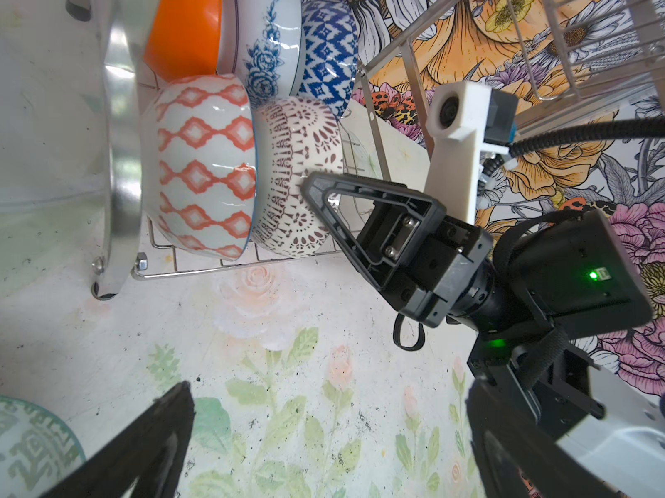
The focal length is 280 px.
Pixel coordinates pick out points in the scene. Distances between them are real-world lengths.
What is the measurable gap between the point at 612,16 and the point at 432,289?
0.590 meters

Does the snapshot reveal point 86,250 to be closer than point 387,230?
No

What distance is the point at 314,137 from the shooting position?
0.170m

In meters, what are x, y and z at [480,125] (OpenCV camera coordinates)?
(0.092, -0.072, 0.171)

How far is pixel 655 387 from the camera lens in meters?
0.517

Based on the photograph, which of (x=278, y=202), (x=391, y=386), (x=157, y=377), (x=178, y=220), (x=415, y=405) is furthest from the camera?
(x=415, y=405)

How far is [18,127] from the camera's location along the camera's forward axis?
0.197m

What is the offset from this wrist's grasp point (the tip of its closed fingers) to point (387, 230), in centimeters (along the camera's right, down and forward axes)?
(3.7, -6.0, 8.8)

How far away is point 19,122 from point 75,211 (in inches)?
2.68

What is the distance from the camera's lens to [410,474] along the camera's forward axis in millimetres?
405

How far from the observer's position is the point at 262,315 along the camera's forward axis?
0.979ft

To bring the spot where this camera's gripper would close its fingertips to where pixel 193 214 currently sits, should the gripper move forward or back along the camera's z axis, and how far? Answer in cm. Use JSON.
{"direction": "forward", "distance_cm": 5.3}

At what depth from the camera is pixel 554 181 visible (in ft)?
2.113

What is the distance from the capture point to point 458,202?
0.621 ft

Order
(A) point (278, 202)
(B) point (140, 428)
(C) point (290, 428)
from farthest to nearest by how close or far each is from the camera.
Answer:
(C) point (290, 428) > (A) point (278, 202) > (B) point (140, 428)

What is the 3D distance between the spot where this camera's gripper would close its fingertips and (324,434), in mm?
269

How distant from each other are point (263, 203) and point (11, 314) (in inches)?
6.85

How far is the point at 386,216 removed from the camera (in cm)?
18.9

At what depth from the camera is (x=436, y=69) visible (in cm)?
49.7

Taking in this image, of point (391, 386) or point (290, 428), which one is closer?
point (290, 428)

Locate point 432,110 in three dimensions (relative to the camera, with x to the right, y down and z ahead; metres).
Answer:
(0.069, -0.091, 0.192)

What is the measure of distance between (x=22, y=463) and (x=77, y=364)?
0.170 ft

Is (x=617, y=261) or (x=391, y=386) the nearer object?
(x=617, y=261)

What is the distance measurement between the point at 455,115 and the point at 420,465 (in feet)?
1.501

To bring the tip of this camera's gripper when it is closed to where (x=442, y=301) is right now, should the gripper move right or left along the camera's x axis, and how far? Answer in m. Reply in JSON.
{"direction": "right", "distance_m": 0.066}

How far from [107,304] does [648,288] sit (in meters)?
0.827

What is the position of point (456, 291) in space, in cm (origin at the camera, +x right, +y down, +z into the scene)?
(7.4, 2.4, 16.8)
